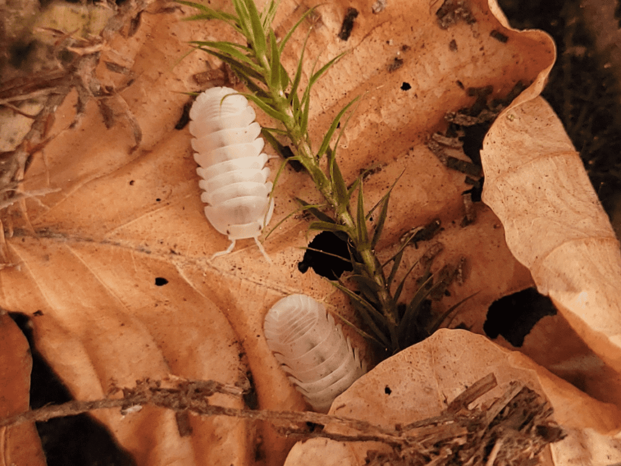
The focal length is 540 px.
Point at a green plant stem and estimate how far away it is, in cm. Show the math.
Position in the image: (342, 217)
Endpoints: (273, 94), (398, 348)
Span in pixels = sqrt((398 - 273)**2 + (348 - 94)**2) = 283 px
Actual span ~ 2.5 cm
Depth = focal length * actual span / span in pixels = 540 * 2.5 / 283 = 4.8 cm
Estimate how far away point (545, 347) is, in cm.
4.7
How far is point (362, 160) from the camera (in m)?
0.053
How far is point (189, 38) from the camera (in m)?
0.050
